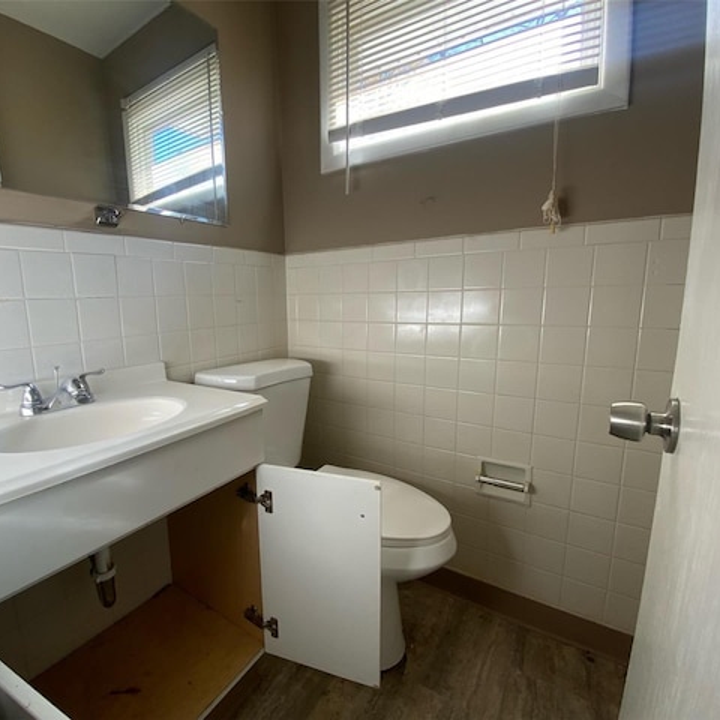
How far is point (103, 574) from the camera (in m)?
0.974
